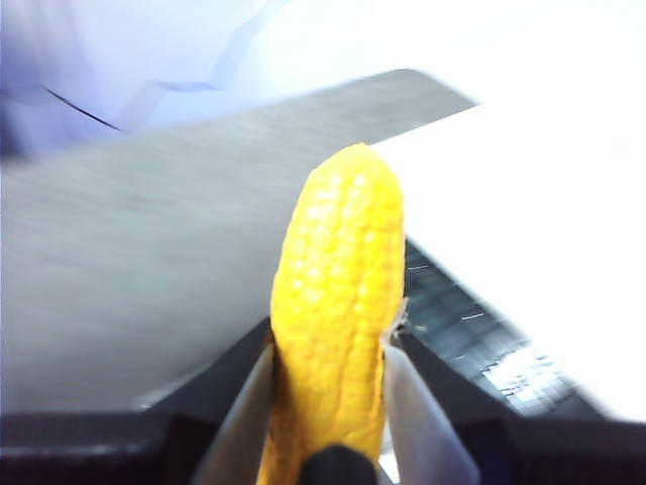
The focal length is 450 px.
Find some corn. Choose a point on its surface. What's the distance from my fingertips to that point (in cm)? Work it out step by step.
Where the fingertips would meet: at (330, 328), depth ≈ 13.4 cm
Corn: at (338, 274), depth ≈ 11.1 cm
Forward = object depth - fingertip depth = 11.1 - 13.4 = -2.3 cm
Right of the fingertips ≈ 0.2 cm
Down from the fingertips ≈ -1.8 cm
Straight-line distance = √(forward² + right² + down²) = √((-2.3)² + 0.2² + (-1.8)²) = 2.9 cm
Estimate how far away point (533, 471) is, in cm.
5.3
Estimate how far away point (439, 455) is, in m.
0.083
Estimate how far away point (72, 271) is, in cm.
48.8
